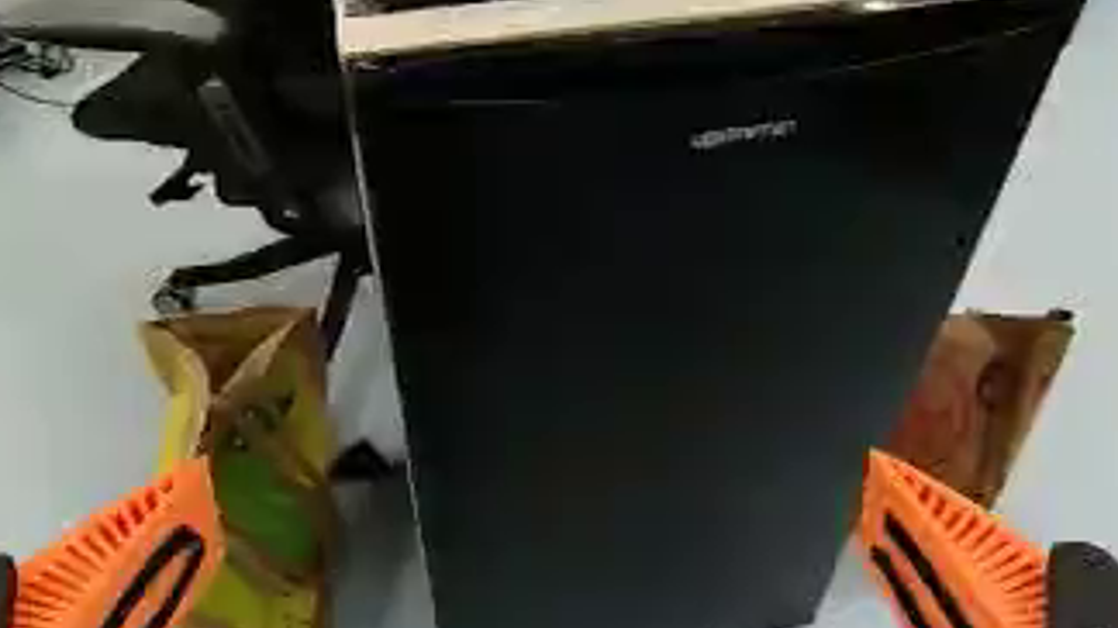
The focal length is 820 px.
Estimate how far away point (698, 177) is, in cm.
51.6
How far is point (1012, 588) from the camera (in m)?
0.134
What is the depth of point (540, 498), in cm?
69.2
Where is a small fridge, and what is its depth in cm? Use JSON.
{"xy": [678, 205], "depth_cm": 52.5}
